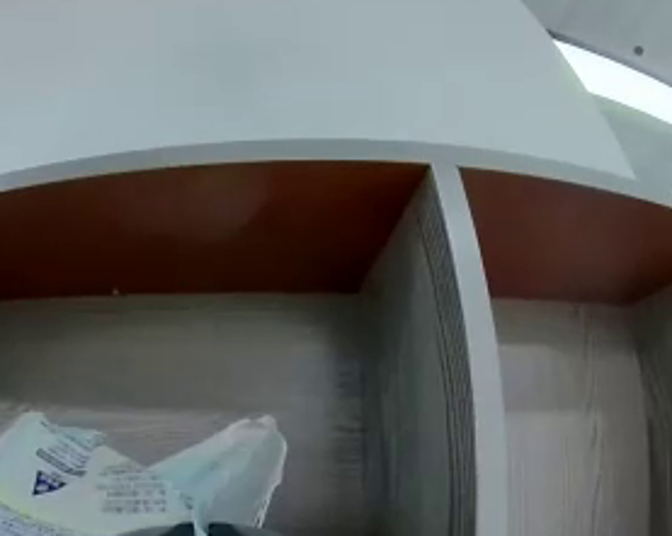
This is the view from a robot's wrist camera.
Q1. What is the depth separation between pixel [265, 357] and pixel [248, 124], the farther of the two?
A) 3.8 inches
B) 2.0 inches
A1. A

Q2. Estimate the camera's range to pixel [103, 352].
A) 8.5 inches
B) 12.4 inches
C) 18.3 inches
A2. A

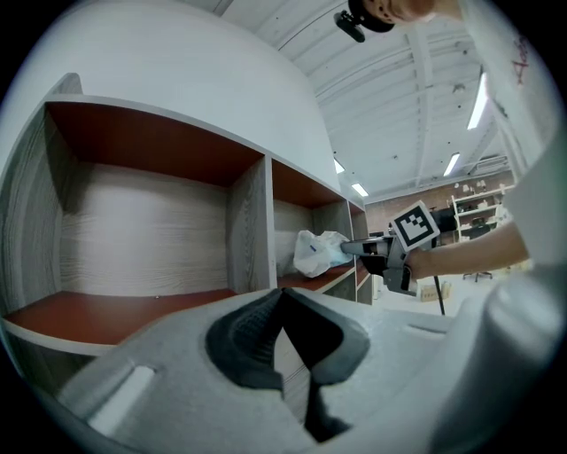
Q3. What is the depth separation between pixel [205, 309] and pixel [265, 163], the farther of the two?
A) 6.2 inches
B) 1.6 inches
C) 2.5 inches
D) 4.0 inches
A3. D

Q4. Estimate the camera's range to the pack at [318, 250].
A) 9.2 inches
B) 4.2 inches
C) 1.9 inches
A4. A

